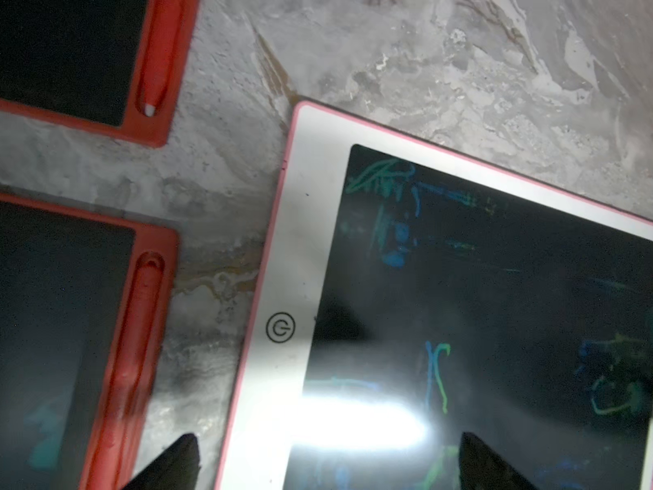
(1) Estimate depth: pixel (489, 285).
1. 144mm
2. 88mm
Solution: 1
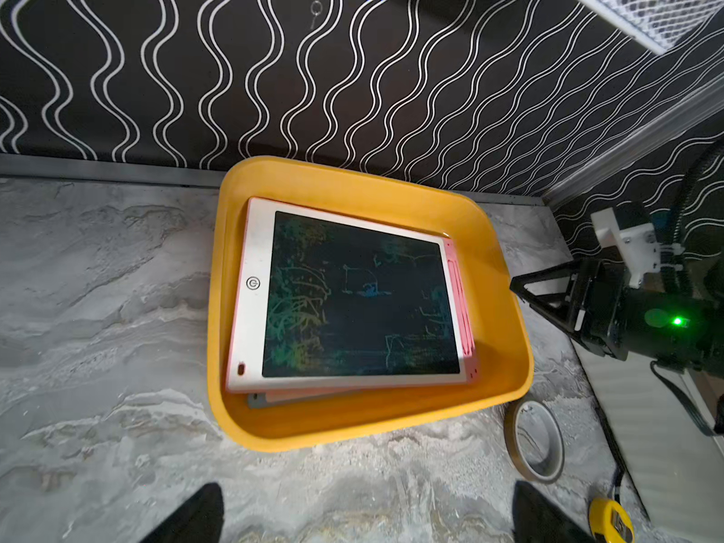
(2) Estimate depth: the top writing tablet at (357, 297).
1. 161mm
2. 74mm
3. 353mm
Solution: 3
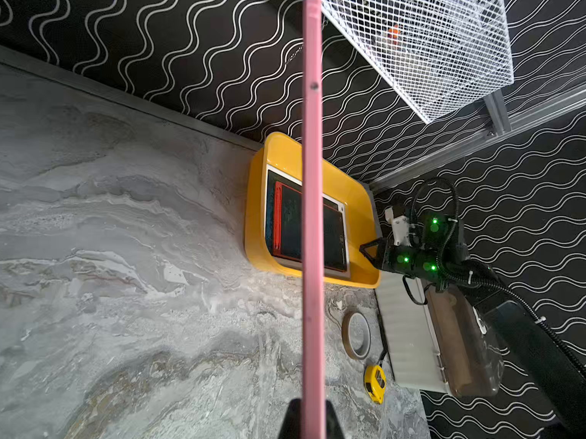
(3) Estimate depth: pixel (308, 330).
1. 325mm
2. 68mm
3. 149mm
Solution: 2
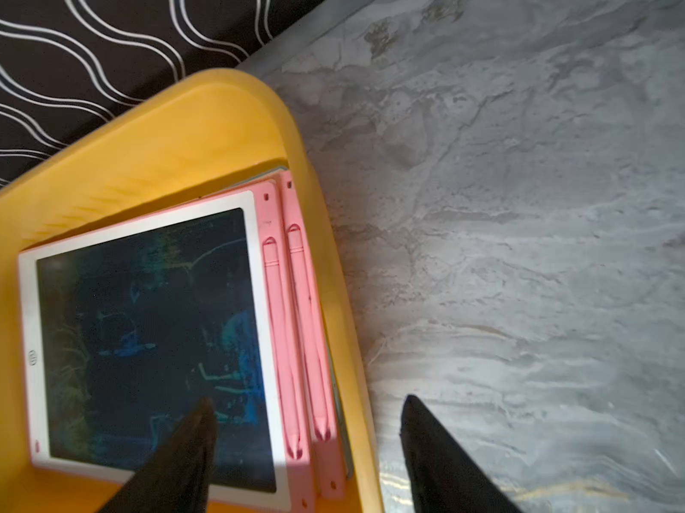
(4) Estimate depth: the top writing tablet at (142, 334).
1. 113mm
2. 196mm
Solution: 2
